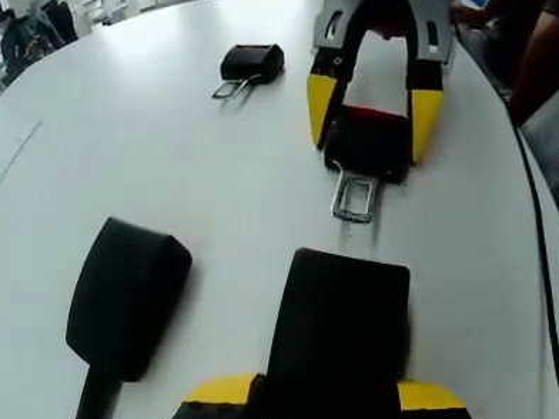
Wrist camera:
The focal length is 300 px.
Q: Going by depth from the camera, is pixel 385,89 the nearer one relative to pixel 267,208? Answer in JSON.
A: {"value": false}
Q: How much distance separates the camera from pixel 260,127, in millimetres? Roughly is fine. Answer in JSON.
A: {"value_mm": 214}
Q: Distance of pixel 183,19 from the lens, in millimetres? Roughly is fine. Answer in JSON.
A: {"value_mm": 436}
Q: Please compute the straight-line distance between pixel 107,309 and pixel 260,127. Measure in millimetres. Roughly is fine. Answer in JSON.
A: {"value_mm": 156}
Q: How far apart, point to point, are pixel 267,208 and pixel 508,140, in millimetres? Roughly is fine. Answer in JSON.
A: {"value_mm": 201}
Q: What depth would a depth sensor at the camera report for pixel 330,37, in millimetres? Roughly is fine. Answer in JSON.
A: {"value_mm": 185}
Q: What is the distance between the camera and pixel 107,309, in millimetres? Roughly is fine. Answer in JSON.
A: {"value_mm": 117}
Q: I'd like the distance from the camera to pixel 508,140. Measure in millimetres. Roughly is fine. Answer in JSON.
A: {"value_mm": 190}
